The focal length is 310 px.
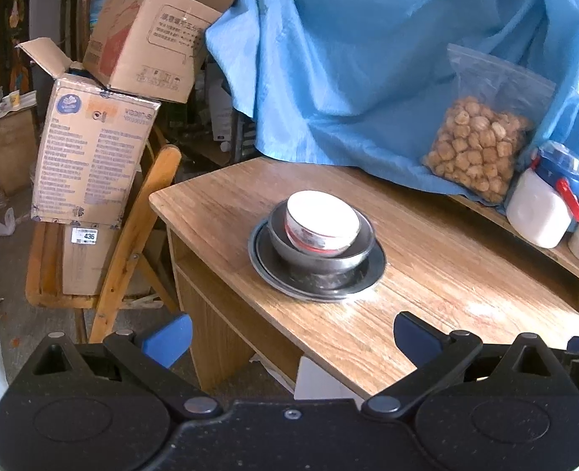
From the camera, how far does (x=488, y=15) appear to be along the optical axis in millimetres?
336

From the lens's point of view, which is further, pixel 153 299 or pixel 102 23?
pixel 153 299

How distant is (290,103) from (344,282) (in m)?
0.402

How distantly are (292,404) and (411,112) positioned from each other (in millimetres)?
628

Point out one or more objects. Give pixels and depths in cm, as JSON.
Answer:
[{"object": "blue lid", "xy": [554, 166], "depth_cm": 33.2}, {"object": "dark metal plate", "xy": [367, 277], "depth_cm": 36.3}, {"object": "wooden table", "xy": [435, 285], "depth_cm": 40.4}, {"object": "wooden chair", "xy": [138, 226], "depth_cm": 61.9}, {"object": "dark metal bowl", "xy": [318, 262], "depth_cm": 34.5}]

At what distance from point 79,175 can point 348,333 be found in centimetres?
54.5

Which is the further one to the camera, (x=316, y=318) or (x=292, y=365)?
(x=292, y=365)

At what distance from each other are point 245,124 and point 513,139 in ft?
1.679

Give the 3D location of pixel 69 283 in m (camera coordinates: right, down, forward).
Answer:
(-0.548, 0.116, 0.636)

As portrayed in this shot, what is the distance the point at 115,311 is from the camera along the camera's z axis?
73.9 centimetres

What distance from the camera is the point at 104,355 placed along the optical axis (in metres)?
0.079

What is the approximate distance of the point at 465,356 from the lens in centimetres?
7.7

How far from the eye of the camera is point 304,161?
0.647 meters

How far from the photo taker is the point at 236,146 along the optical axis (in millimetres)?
622

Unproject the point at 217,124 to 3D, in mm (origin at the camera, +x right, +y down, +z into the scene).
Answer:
(-176, -271, 727)

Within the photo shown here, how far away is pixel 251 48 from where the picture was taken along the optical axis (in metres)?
0.486

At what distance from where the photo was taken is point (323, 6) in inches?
17.92

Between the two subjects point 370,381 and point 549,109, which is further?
point 549,109
